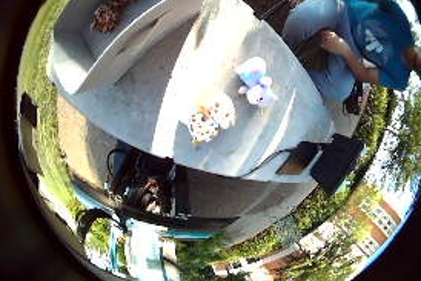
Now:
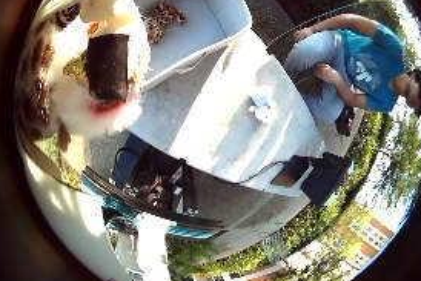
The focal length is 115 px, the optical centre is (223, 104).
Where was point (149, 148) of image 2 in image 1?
[133, 148]
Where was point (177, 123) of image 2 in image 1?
[152, 117]
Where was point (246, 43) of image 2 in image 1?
[224, 7]
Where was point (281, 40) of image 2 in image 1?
[276, 10]
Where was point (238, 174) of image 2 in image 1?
[237, 168]
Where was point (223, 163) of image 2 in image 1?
[217, 158]
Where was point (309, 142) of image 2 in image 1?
[317, 124]
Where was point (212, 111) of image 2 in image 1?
[191, 98]
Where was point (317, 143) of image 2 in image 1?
[326, 125]
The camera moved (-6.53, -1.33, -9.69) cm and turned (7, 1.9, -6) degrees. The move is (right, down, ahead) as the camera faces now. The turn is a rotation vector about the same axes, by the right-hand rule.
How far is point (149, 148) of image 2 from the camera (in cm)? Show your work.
Match in image 1: (133, 148)
Lens distortion: too large to triangulate
Depth by eye: about 48.1 cm
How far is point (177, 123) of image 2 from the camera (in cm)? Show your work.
Match in image 1: (152, 117)
Lens distortion: too large to triangulate
Depth by eye: about 39.8 cm
